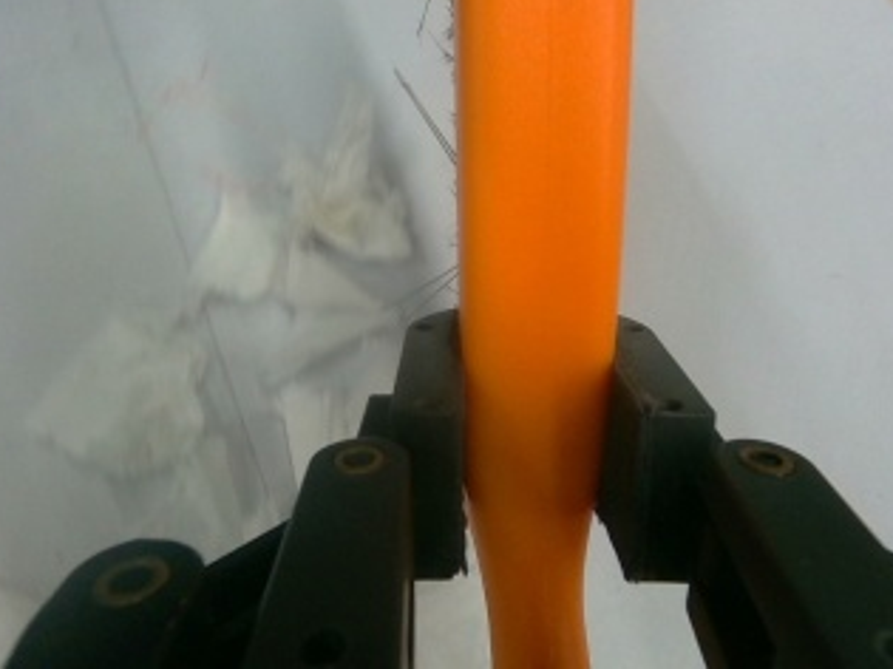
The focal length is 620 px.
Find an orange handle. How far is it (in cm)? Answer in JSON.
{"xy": [542, 38], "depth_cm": 7.5}
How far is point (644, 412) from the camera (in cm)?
7.5
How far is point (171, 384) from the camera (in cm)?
17.9
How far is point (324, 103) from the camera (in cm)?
21.0
